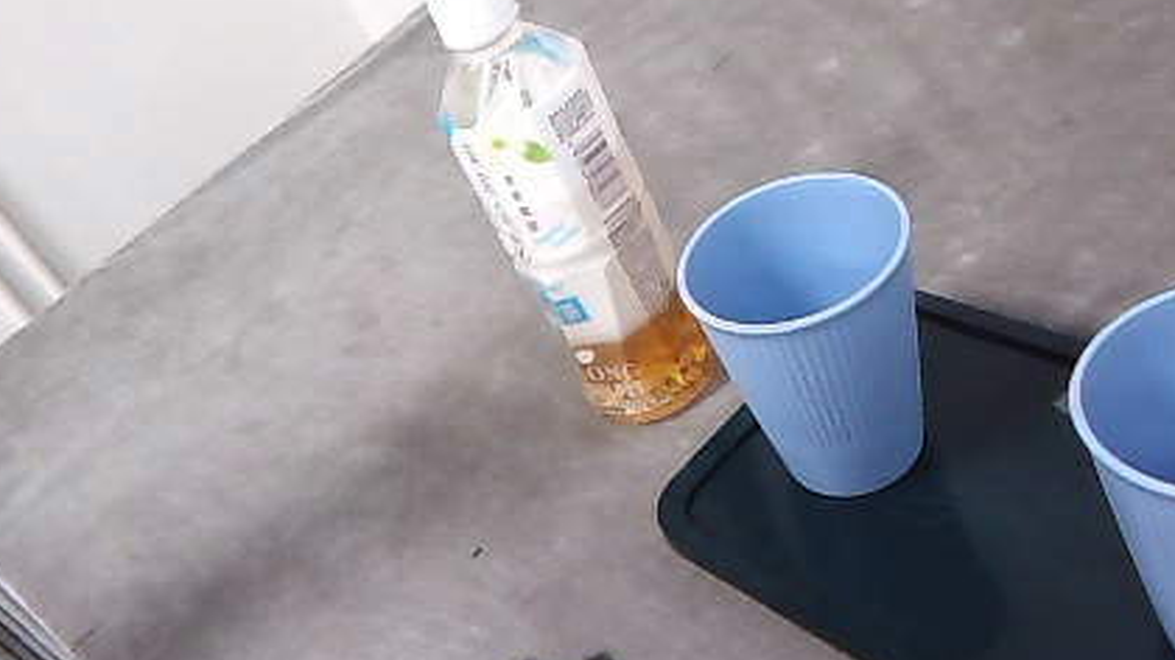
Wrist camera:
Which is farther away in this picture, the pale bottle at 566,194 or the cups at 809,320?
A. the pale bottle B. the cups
A

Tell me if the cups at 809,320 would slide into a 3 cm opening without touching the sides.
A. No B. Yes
A

